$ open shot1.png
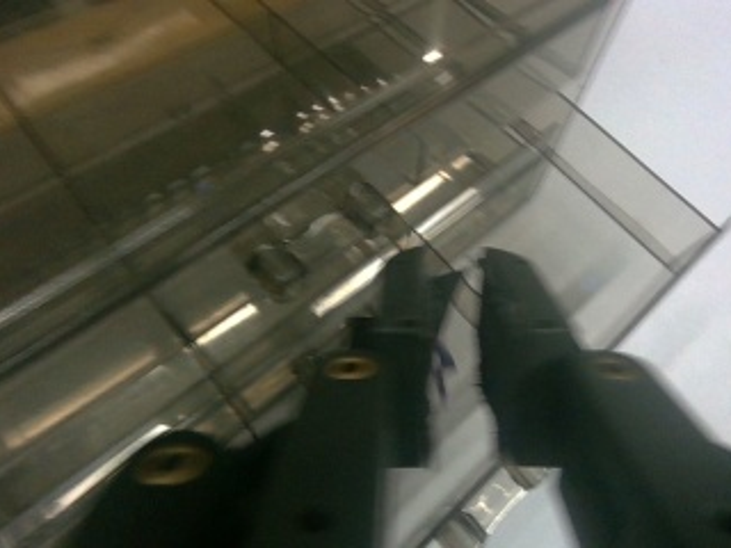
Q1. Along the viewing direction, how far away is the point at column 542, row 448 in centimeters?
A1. 7.7 centimetres.

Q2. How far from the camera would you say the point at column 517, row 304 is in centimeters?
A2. 8.6 centimetres.

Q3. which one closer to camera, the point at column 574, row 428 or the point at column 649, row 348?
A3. The point at column 574, row 428.

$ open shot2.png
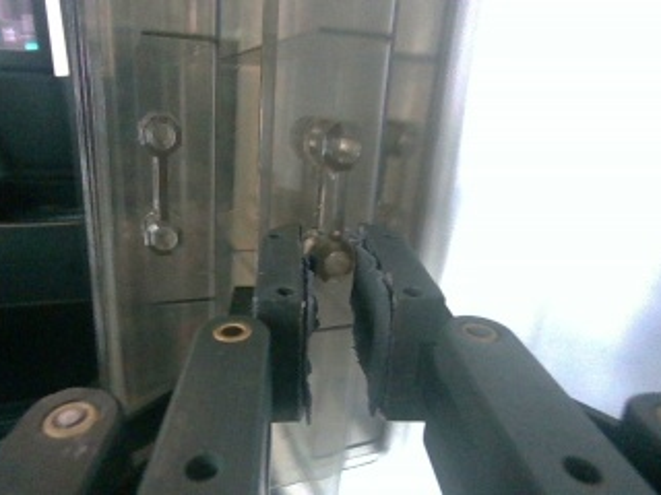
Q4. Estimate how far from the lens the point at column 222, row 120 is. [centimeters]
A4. 11.4 centimetres.

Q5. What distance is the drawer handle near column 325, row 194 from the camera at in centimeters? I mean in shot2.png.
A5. 10.4 centimetres.

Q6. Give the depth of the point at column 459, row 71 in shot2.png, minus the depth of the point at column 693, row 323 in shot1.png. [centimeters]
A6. -6.1 centimetres.

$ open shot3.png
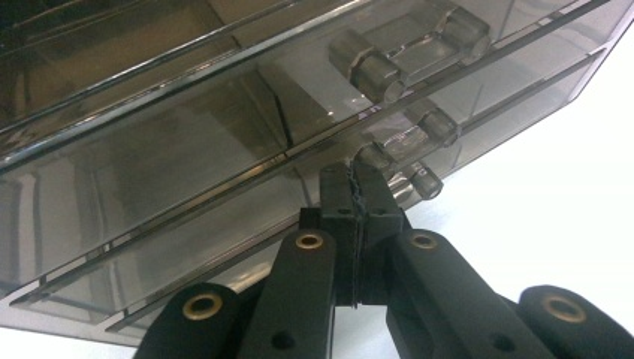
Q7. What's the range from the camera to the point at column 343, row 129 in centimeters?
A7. 9.1 centimetres.

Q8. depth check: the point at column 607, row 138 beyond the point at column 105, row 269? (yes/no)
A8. Yes.

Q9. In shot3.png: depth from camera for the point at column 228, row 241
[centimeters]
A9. 10.3 centimetres.

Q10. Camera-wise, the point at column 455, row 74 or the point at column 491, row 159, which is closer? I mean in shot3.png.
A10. The point at column 455, row 74.

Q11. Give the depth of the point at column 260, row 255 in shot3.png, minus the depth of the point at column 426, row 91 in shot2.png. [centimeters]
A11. -3.6 centimetres.

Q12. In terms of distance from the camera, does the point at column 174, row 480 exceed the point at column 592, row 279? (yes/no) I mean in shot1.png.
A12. No.

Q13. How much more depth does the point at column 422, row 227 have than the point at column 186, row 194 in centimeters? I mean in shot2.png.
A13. 3.4 centimetres.

